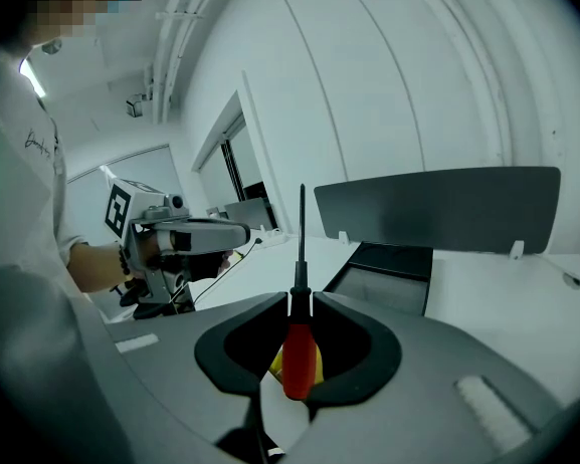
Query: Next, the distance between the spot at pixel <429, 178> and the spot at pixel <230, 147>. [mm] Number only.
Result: 1769
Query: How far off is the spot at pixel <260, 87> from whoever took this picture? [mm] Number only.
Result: 658
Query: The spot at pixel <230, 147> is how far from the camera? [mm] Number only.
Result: 1484
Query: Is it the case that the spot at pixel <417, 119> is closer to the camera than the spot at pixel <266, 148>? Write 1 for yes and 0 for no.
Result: 1
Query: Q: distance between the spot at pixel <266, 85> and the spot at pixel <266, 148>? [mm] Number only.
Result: 368
